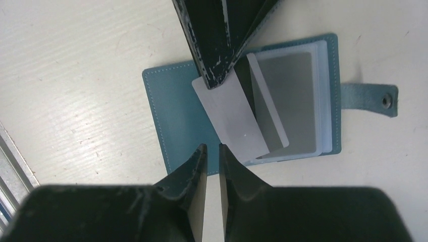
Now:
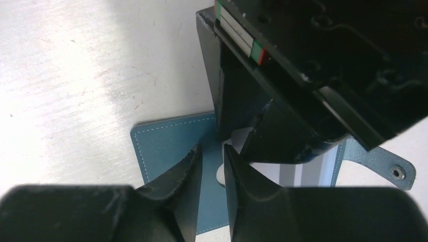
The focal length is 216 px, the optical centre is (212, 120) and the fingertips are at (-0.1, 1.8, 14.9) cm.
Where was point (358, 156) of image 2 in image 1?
[357, 101]
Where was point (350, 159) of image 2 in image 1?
[350, 107]
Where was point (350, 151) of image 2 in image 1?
[349, 98]
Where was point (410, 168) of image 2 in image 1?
[395, 91]
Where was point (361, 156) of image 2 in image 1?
[360, 100]
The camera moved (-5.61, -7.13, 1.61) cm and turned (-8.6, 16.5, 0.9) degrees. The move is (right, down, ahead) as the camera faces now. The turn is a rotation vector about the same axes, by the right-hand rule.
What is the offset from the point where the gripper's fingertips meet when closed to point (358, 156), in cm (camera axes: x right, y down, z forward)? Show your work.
In image 1: (357, 101)
Lens distortion: small
Corrected for the turn = (357, 101) rotated by (8.6, -16.5, -0.9) degrees = (281, 71)
Disparity in y = 71 - 156 = -85 px
Pixels from centre = 71 - 120 = -49 px
Depth = (focal length * move down - pixels from centre * move ahead) / disparity = (216 * (-7.13) - (-49) * 1.61) / (-85) = (-1540.08 - (-78.89)) / (-85) = -1461.19 / (-85) = 17.2 cm
Right of the camera ≈ 11.9 cm
Down from the camera ≈ 3.0 cm
Offset = (right, down, depth) - fingertips = (11.9, 3.0, 17.2) - (-0.1, 1.8, 14.9) = (12.0, 1.2, 2.3) cm
Is that point where the fingertips would close? no
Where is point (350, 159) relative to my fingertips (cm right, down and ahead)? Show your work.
In image 1: (350, 107)
Lens distortion: small
Corrected for the turn = (350, 107) rotated by (8.6, -16.5, -0.9) degrees = (275, 76)
Disparity in y = 76 - 159 = -83 px
Pixels from centre = 76 - 120 = -44 px
Depth = (focal length * move down - pixels from centre * move ahead) / disparity = (216 * (-7.13) - (-44) * 1.61) / (-83) = (-1540.08 - (-70.84)) / (-83) = -1469.24 / (-83) = 17.7 cm
Right of the camera ≈ 11.5 cm
Down from the camera ≈ 3.3 cm
Offset = (right, down, depth) - fingertips = (11.5, 3.3, 17.7) - (-0.1, 1.8, 14.9) = (11.6, 1.5, 2.8) cm
Is that point where the fingertips would close? no
